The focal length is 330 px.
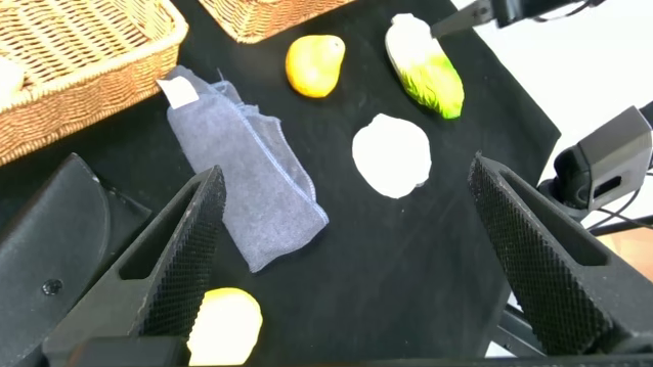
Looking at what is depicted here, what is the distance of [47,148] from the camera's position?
0.261 metres

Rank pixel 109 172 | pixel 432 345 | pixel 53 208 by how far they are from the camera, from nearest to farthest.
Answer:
pixel 53 208 < pixel 109 172 < pixel 432 345

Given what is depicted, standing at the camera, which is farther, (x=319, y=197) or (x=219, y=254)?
(x=319, y=197)

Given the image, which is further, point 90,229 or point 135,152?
point 135,152

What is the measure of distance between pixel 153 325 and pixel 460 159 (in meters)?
0.511

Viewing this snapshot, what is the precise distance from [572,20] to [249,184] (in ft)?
2.328

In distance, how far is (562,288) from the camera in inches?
3.04

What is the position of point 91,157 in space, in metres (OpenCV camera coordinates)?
(-0.198, -0.022, 0.273)

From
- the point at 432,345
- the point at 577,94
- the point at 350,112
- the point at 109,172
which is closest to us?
the point at 109,172

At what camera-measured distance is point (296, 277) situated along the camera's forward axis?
1.039ft

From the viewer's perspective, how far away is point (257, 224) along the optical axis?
0.297m

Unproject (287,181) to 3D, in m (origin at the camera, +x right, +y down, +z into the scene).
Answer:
(-0.039, -0.002, 0.325)

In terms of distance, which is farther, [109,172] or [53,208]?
[109,172]

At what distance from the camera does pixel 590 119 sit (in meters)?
0.712

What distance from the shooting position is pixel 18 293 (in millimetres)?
198

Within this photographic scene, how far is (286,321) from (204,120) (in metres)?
0.200

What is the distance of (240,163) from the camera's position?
1.025 feet

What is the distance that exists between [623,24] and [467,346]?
0.646 metres

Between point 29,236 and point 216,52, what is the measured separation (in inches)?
10.21

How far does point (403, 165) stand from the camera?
0.417 meters

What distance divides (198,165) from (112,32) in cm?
16.2

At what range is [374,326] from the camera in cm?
33.6

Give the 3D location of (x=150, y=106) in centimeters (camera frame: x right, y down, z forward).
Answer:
(-17.0, -7.4, 31.4)
